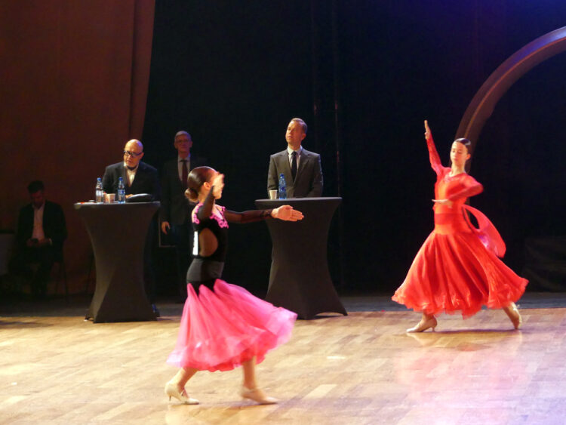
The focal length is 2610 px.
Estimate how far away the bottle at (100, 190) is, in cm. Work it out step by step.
Edge pixels: (99, 177), (99, 202)
Real size ≈ 23.4 cm
Size in pixels = 202 - 177 = 25 px
Distance from the camera = focal length × real size / size in pixels = 2610 × 23.4 / 25 = 2443.0 cm
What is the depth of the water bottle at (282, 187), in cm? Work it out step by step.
Edge pixels: (281, 173), (282, 199)
Real size ≈ 24.4 cm
Size in pixels = √((282 - 281)² + (199 - 173)²) = 26 px
Distance from the camera = focal length × real size / size in pixels = 2610 × 24.4 / 26 = 2449.4 cm
